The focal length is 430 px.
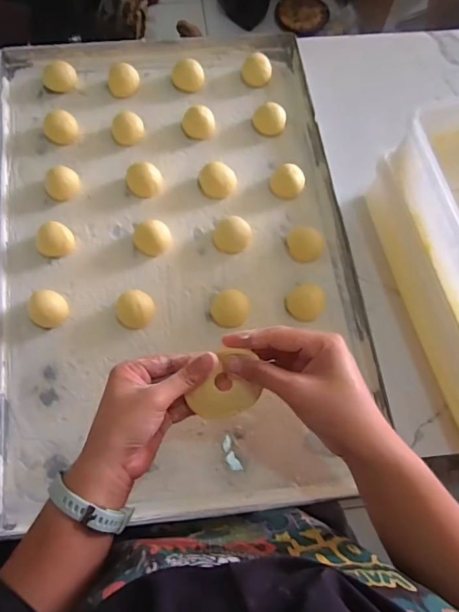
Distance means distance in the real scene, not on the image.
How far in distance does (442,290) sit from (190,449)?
304 millimetres

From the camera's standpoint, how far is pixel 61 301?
1.518 feet

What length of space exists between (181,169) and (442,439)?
1.437 feet

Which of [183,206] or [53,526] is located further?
[183,206]

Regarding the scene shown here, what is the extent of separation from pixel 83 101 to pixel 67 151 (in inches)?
3.34

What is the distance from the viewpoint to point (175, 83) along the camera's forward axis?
0.61 m

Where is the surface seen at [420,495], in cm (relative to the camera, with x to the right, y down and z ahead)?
(13.1, 13.2, 30.1)

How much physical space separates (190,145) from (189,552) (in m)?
0.48

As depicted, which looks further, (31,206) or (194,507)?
(31,206)

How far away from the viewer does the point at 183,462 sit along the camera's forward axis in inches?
16.89

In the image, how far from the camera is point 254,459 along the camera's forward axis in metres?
0.44

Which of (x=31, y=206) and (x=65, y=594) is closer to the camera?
(x=65, y=594)

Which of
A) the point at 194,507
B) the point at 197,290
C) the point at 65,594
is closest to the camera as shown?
the point at 65,594

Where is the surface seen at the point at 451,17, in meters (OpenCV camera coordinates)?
(0.426, -0.557, 0.934)

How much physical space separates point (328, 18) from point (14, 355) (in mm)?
1928

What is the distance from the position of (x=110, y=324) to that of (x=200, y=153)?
0.852ft

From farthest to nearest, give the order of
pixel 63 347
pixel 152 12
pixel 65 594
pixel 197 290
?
pixel 152 12
pixel 197 290
pixel 63 347
pixel 65 594

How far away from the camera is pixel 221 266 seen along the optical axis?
1.708ft

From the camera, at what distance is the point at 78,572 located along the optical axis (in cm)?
28.0

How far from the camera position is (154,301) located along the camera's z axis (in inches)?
19.35

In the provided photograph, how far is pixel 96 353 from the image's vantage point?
0.46 metres

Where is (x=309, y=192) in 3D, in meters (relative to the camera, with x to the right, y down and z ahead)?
(0.099, -0.142, 0.573)

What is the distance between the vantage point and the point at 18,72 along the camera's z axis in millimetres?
585
